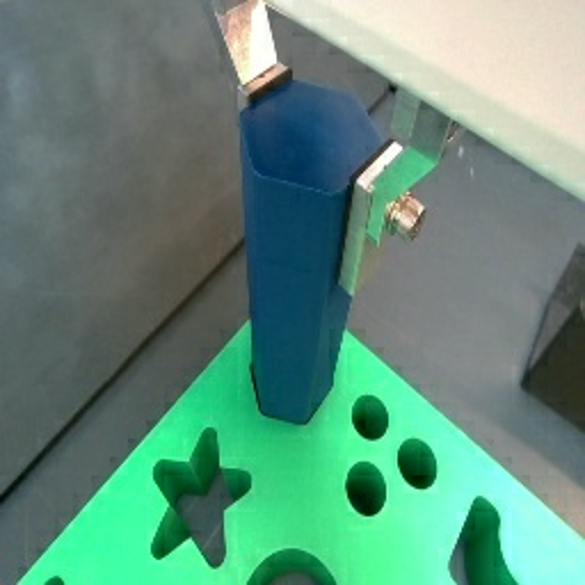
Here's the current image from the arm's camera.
Q1. Which sits further from the lens, the peg at (302, 252) or the board at (204, 492)?
A1. the board

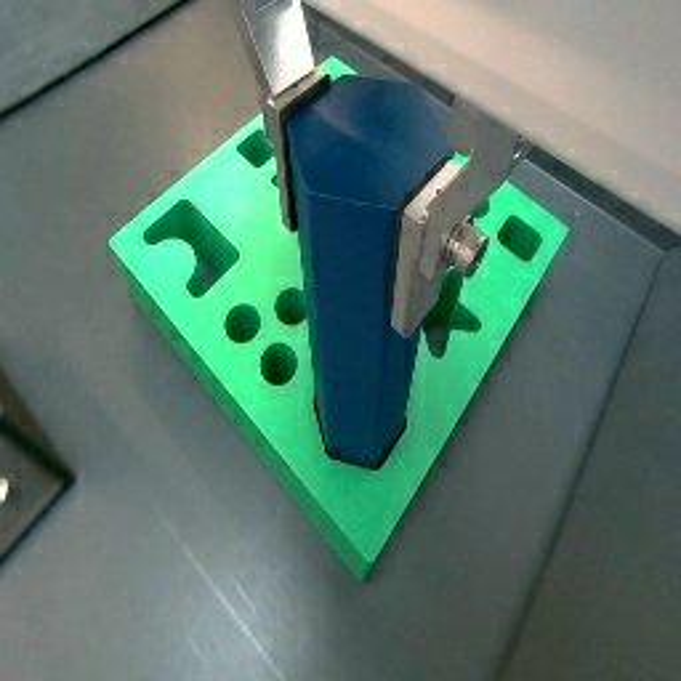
Q2. Which sits further from the lens, the peg at (363, 267) or the board at (200, 288)?
A2. the board

